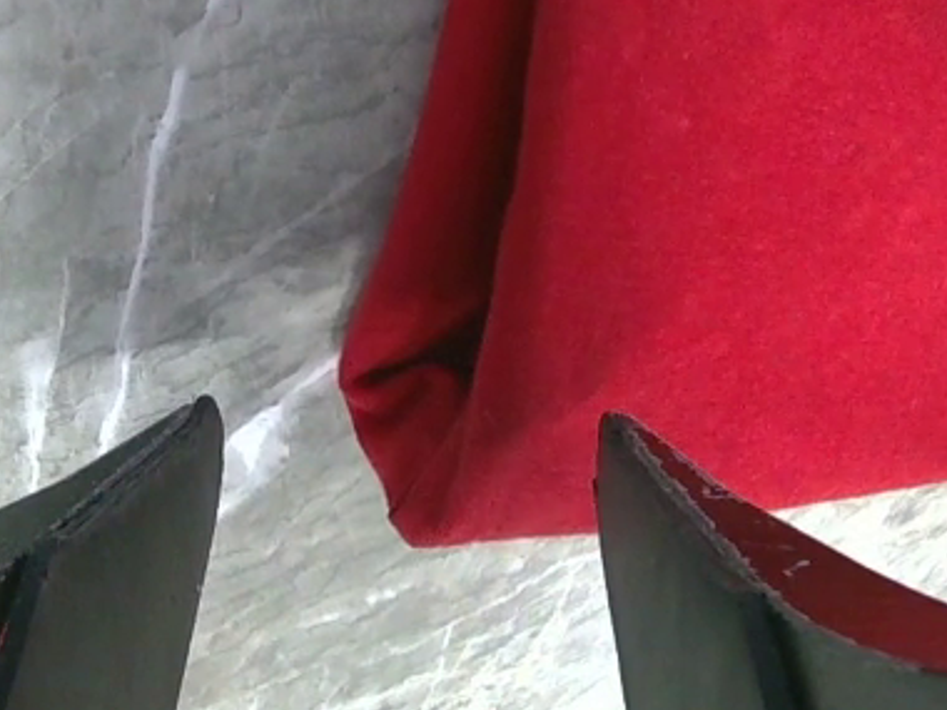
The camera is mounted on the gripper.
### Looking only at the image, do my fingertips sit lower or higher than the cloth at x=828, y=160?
lower

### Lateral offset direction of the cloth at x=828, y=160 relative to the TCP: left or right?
right

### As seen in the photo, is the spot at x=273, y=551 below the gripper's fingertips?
yes

